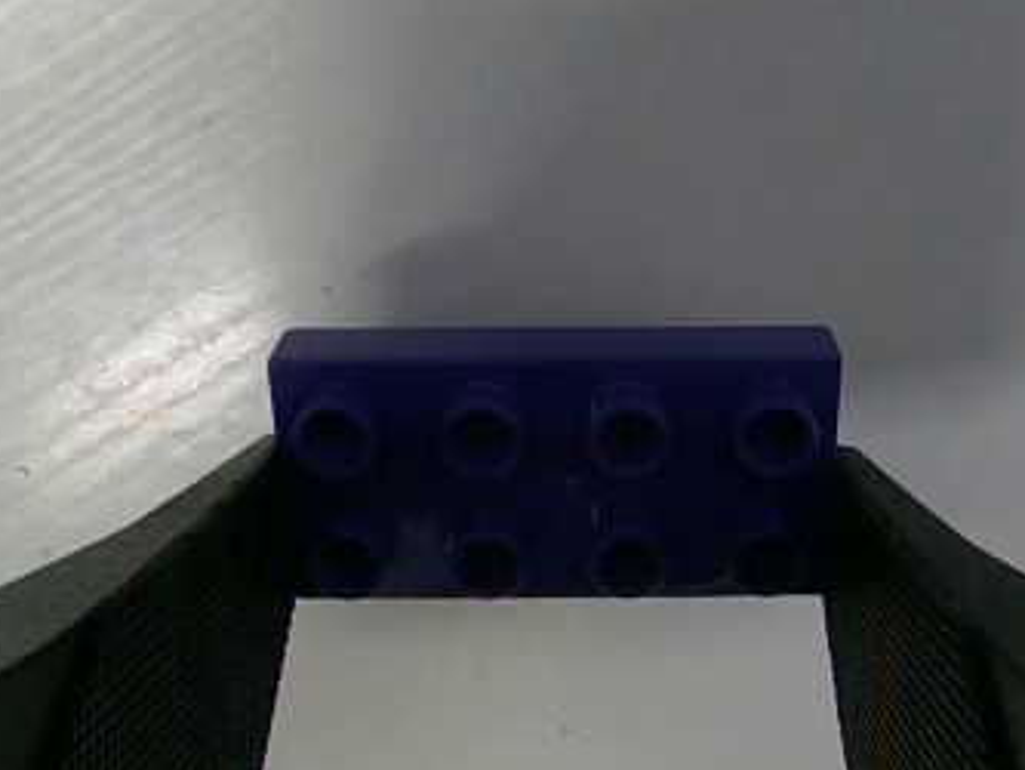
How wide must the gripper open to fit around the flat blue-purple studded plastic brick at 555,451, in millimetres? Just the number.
31
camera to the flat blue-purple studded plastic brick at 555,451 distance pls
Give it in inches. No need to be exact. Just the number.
5
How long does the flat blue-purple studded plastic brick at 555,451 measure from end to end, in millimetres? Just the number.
60
